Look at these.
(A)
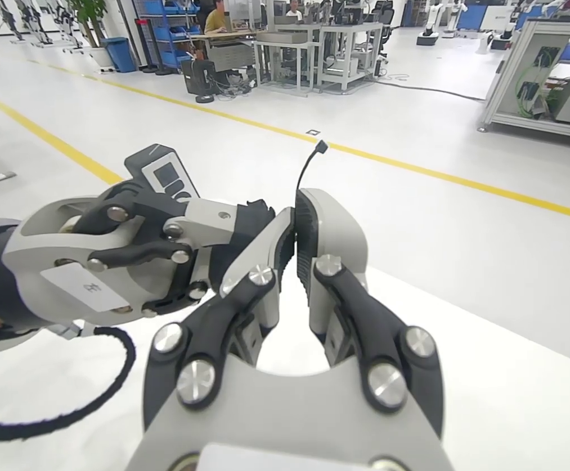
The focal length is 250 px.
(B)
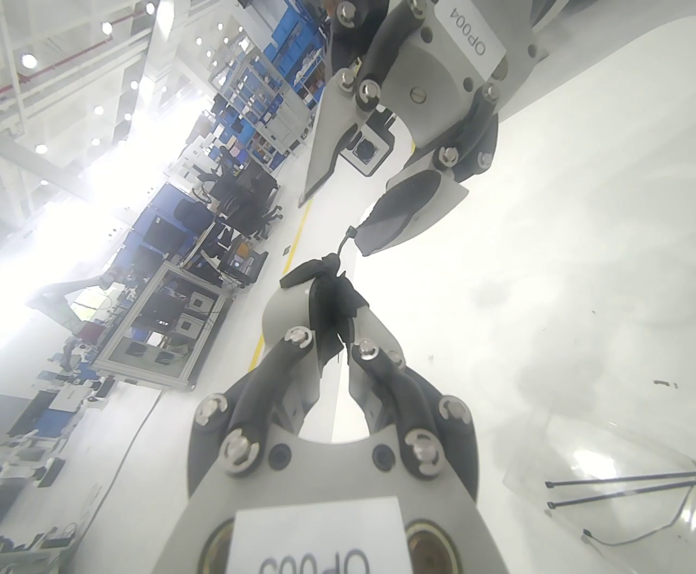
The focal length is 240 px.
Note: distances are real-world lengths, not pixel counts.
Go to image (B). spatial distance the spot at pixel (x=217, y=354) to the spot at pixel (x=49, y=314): 5.3 ft
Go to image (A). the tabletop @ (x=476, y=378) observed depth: 1.1 ft
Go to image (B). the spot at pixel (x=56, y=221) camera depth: 17.6 ft
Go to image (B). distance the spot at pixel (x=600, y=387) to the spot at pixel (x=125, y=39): 32.3 ft
